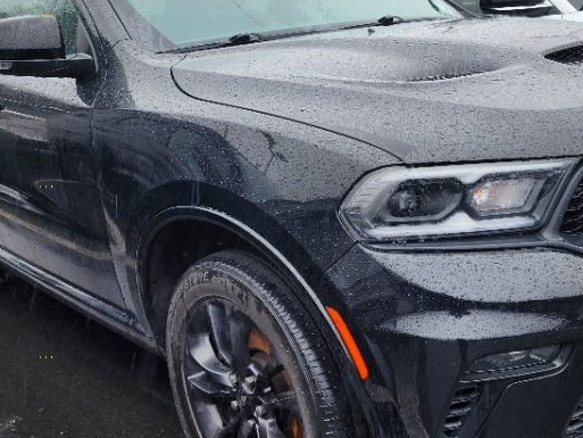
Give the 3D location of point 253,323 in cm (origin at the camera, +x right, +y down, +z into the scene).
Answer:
(-10, 28, 216)

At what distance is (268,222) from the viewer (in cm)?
203

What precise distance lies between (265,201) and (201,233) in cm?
48

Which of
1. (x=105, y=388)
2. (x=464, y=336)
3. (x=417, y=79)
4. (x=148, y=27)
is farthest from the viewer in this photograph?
(x=105, y=388)

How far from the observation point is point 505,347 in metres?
1.72

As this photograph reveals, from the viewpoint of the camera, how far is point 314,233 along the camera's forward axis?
1.92 metres

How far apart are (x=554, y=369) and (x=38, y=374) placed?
2.64 metres

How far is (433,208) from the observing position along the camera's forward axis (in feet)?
6.01

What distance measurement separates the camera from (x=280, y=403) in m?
2.18

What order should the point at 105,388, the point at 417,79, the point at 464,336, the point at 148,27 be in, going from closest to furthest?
the point at 464,336 → the point at 417,79 → the point at 148,27 → the point at 105,388

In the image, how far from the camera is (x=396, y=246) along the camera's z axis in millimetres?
1805

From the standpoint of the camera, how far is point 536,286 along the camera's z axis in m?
1.72

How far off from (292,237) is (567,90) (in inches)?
31.3

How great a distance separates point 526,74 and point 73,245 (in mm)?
1781

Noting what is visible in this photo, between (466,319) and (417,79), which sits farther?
(417,79)

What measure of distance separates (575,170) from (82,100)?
1.72 m

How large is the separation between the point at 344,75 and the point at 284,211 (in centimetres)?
46

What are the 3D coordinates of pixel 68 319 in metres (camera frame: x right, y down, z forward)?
(-1.17, 0.53, 4.38)

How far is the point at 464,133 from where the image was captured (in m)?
1.83

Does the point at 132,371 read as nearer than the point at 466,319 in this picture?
No

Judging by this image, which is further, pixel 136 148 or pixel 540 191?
pixel 136 148

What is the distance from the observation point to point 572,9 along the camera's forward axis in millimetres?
5053

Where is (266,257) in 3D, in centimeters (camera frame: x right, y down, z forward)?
(-6, 10, 209)
